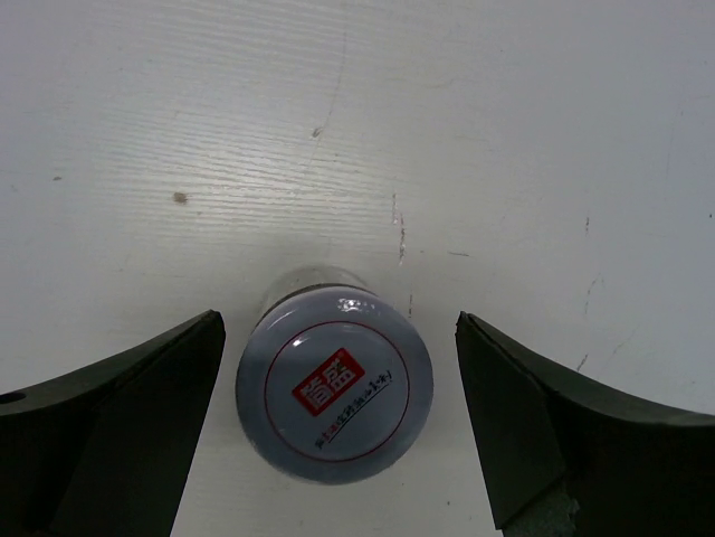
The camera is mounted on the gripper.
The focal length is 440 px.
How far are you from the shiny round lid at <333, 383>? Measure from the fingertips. About 2.4 centimeters
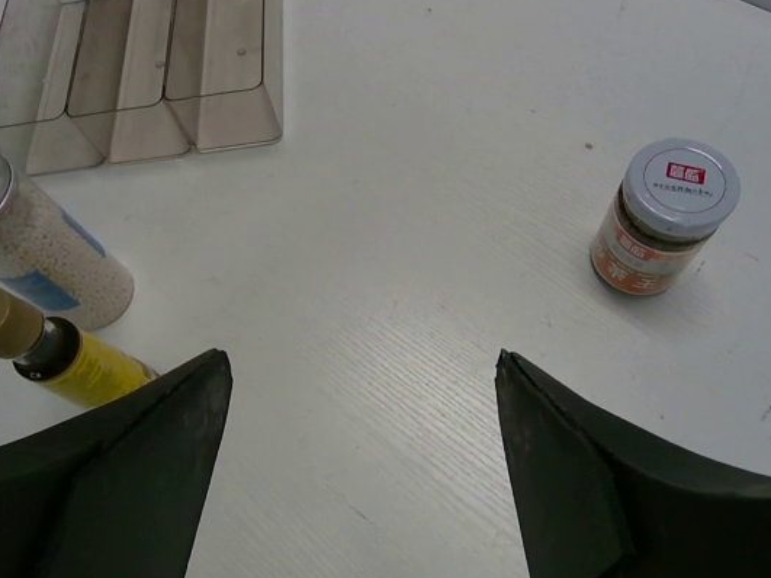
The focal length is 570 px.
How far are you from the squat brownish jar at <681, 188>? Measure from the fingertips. About 25.1 centimeters
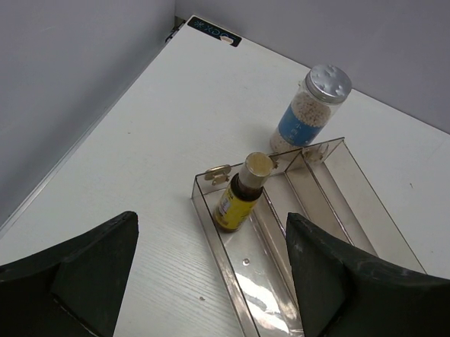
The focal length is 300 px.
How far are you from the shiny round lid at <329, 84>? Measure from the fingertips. About 29.9 centimeters
